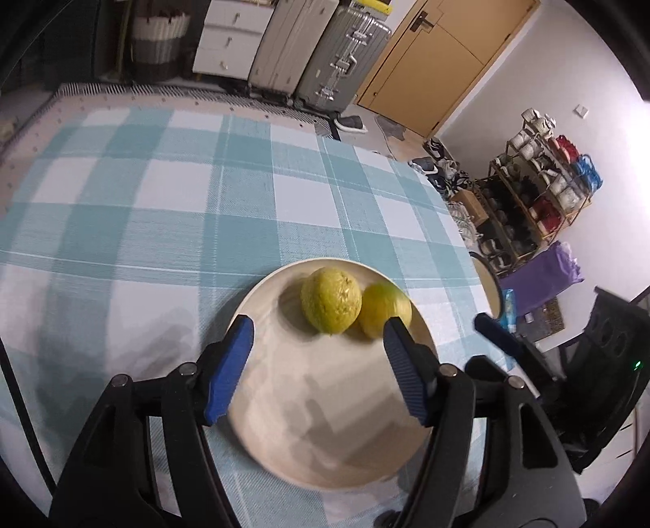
(1) depth of point (384, 61)
(in centimeters) A rough figure will do. Tell me briefly.
Solution: Depth: 180 centimetres.
(2) Along the camera's optical axis, how much farther is point (402, 120) than point (170, 242)? (in centimeters) A rough figure will do. Tell me briefly.
Solution: 221 centimetres, approximately.
(3) Please tell me the depth of point (337, 355) as seen from the camera. (in centimeters) A rough figure will do. Answer in a sentence.
Solution: I'd say 20 centimetres.
(4) Quick one: how much further out is point (491, 290) than point (385, 181)? (in centimeters) A rough figure will do. Tell me briefly.
Solution: Just about 38 centimetres.
(5) What's the z-distance of point (216, 322) from the camera? (in centimeters) A rough figure will do. Tell me briefly.
Solution: 18 centimetres.
(6) How far would I have to move to get from point (402, 120) to point (385, 181) in a straight line? (in centimeters) A rough figure will do. Tell me briefly.
Solution: approx 257 centimetres
(7) What's the as-the-crow-flies distance from point (216, 322) to point (337, 355)? (in centimeters) A rough figure will do. Tell me briefly.
Solution: Best guess: 10 centimetres.
